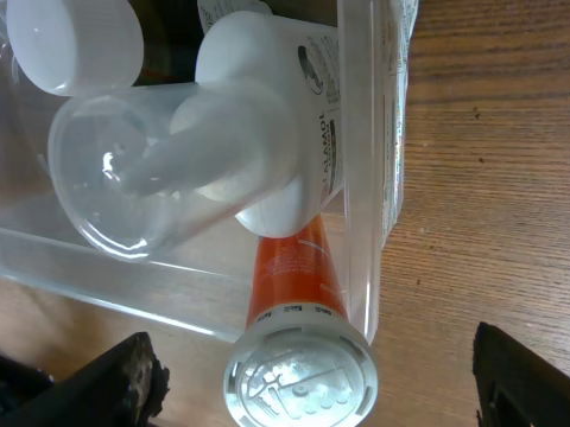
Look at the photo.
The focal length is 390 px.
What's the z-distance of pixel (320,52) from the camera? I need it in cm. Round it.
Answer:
11cm or so.
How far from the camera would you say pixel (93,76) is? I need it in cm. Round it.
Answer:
The camera is 10cm from pixel (93,76).
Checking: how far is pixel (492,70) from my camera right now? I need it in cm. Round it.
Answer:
That's 16cm.
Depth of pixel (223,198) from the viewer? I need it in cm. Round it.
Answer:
About 8cm from the camera.
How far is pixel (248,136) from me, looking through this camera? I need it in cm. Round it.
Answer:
It's roughly 8cm from the lens.
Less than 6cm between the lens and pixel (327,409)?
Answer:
no
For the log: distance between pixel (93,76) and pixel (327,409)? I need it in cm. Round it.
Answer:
Just about 10cm.
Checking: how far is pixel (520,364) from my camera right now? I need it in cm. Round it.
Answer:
7cm, roughly.
